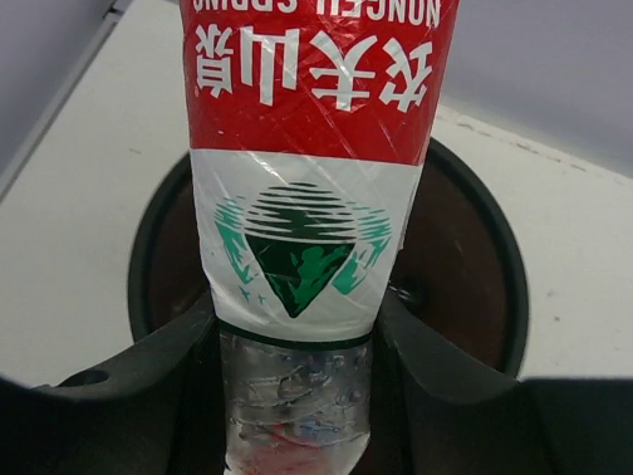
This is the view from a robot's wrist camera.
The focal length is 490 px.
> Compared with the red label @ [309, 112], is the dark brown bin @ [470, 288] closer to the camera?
No
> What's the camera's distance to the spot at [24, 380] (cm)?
42.6 cm or so.
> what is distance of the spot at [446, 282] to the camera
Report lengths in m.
The depth is 0.299 m.
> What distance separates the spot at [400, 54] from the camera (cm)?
Somewhere near 8.4 cm.
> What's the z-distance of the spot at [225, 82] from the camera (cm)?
8.6 cm or so.
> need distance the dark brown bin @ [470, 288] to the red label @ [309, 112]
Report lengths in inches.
My estimate is 8.7 in.
